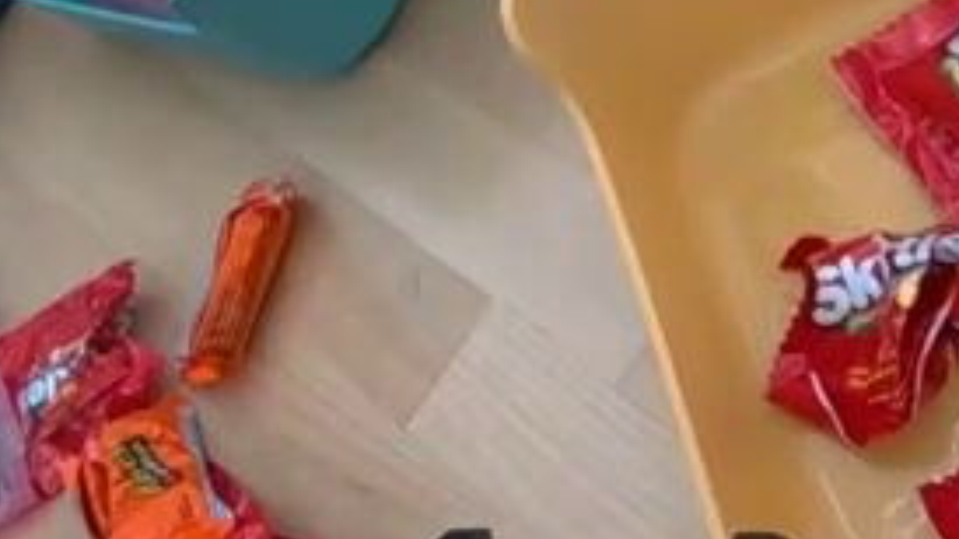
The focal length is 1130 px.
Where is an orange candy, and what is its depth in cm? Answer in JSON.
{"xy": [260, 222], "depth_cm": 37.5}
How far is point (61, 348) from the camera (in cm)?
41.3
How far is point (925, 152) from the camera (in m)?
0.283
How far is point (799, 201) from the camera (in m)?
0.300
